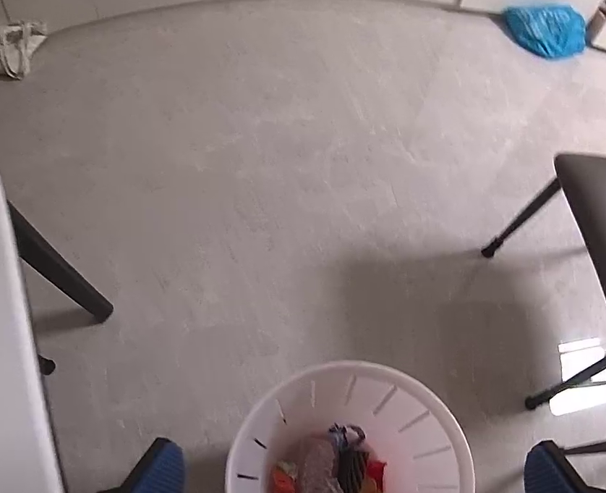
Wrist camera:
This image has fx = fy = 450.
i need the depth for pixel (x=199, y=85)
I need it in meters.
1.425 m.
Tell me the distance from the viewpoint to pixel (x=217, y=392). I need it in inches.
36.6 in.
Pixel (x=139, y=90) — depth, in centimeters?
141.3 cm.
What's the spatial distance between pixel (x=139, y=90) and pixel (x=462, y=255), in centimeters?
117.7 cm.
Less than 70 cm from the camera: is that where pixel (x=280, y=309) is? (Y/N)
N.
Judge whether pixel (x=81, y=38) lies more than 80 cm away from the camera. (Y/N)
Y.
